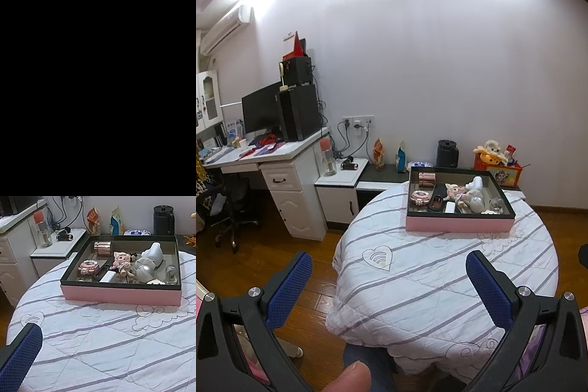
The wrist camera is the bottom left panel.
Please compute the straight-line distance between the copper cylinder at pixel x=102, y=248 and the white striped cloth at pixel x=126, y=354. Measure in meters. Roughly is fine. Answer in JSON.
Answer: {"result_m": 0.35}
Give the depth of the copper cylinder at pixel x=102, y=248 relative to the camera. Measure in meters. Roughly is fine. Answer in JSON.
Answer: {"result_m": 0.59}
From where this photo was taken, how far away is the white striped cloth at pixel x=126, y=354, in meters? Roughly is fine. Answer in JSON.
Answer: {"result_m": 0.35}
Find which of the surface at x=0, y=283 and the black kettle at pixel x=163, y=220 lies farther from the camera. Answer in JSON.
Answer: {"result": "surface at x=0, y=283"}
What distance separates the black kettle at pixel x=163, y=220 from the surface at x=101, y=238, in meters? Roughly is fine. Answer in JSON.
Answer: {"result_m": 0.69}
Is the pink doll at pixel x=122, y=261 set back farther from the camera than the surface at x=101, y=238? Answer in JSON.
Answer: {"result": false}
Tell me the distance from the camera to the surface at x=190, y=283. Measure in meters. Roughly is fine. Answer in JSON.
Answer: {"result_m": 0.46}
